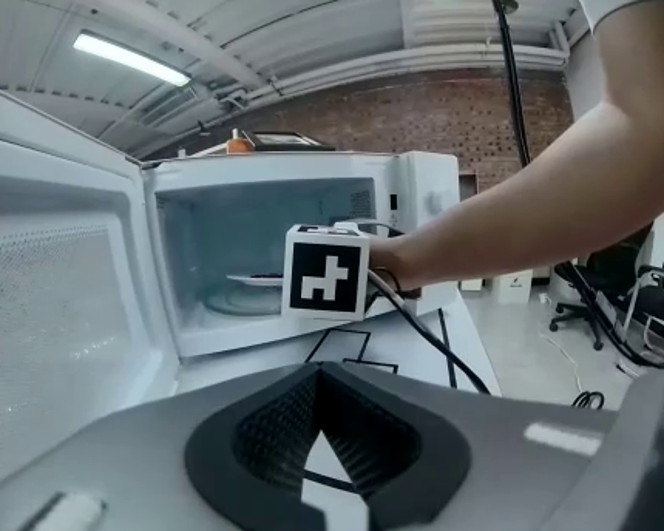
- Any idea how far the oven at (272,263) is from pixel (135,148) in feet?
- 17.3 feet
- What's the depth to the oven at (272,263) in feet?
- 1.7 feet
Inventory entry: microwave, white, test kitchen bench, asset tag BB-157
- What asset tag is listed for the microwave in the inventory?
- The microwave's asset tag is listed as BB-157.
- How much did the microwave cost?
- I can't tell its price from the photo.
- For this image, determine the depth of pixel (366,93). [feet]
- 7.7 feet
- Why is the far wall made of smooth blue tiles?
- The far wall isn't blue tile; it's reddish-brown brick.
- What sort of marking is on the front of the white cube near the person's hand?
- It has a black square with a blocky white shape inside, like a printed tracking marker.
